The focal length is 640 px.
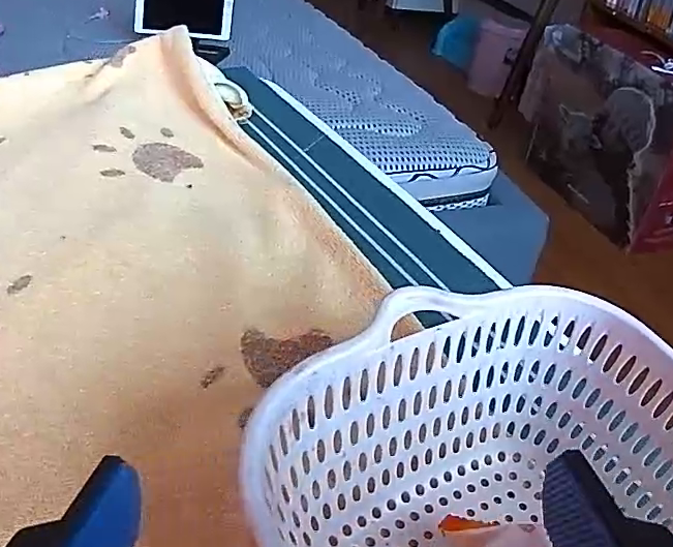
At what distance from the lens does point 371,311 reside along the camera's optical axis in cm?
30.4

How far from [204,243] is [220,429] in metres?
0.11

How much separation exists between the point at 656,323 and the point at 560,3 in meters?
1.32

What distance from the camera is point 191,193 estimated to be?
0.35 m

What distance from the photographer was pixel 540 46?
2.20 metres

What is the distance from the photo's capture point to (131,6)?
1.68 m

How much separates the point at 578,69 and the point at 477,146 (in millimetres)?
793

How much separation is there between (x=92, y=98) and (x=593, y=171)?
1.67 metres

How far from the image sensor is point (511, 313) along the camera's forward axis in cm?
22.2

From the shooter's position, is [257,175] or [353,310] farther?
[257,175]

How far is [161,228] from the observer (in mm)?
319

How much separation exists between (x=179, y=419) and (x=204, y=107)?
240mm

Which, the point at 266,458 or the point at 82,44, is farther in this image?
the point at 82,44

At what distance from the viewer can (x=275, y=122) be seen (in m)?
0.46

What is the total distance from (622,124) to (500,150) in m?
0.53

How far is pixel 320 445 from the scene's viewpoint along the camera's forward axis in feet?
0.64

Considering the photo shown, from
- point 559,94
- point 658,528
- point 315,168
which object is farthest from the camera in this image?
point 559,94

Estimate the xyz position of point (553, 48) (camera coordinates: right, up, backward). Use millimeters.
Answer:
(686, 719, -1853)

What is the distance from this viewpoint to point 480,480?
23.8 centimetres

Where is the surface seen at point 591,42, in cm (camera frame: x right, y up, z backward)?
(75.6, 69.0, -170.0)

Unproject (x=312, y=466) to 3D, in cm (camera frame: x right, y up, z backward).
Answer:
(-0.8, -6.1, -19.6)

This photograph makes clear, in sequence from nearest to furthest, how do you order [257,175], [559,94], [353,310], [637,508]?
[637,508], [353,310], [257,175], [559,94]

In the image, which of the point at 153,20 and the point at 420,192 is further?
the point at 153,20
